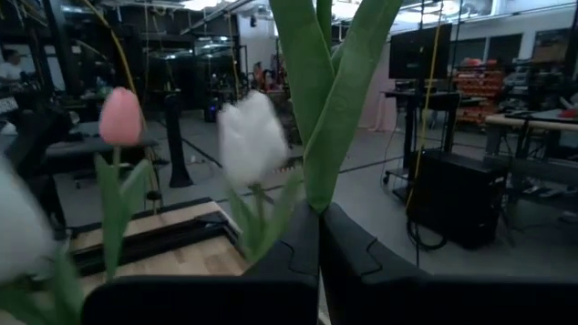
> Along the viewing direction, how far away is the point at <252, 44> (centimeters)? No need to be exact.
545
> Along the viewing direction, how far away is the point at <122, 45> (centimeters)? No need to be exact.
108
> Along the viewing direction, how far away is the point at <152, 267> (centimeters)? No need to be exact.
53
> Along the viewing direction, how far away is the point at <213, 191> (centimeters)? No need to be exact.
301
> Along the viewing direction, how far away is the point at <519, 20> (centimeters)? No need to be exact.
437
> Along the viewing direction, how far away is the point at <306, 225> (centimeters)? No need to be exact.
8
